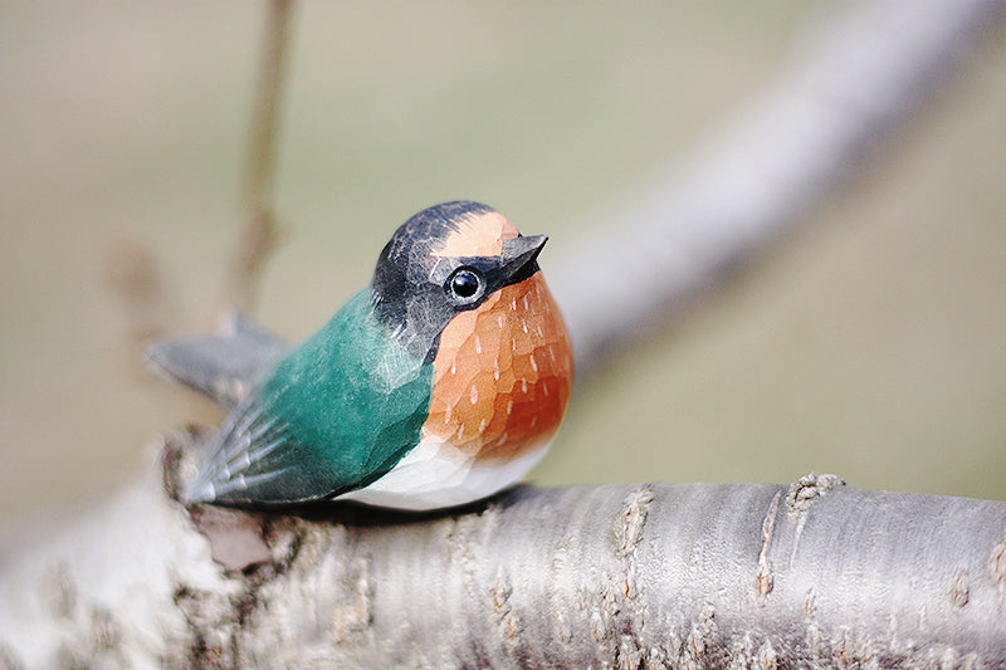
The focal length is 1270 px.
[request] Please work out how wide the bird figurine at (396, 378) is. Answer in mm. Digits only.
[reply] 41
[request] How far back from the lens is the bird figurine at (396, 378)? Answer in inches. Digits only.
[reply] 8.8
